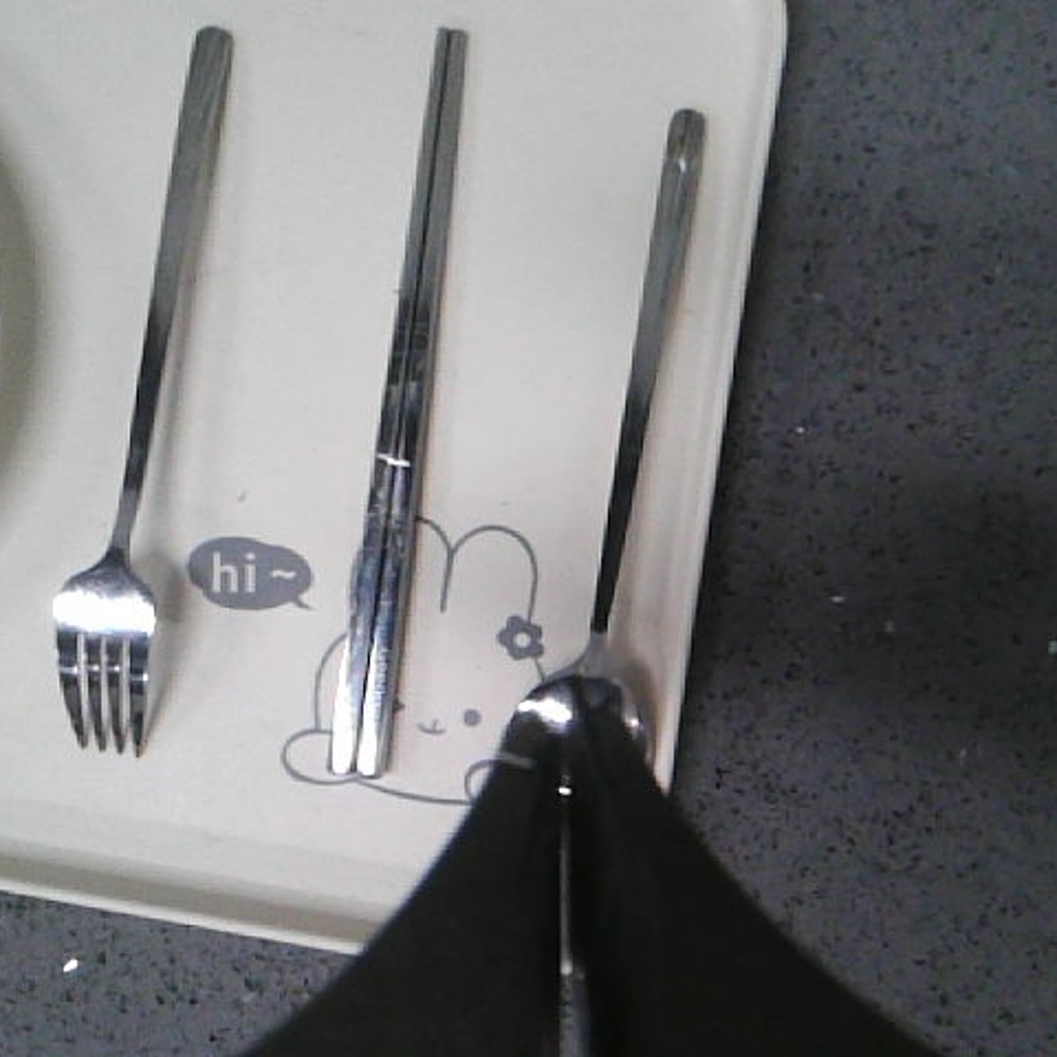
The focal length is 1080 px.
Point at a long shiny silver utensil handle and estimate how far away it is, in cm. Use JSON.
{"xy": [362, 732], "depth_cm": 27.5}
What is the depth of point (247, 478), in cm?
28.0
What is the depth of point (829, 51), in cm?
27.5
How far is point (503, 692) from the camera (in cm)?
27.4
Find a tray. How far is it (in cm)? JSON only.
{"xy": [225, 831], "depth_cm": 27.7}
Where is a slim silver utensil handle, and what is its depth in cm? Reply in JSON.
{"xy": [690, 126], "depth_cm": 27.3}
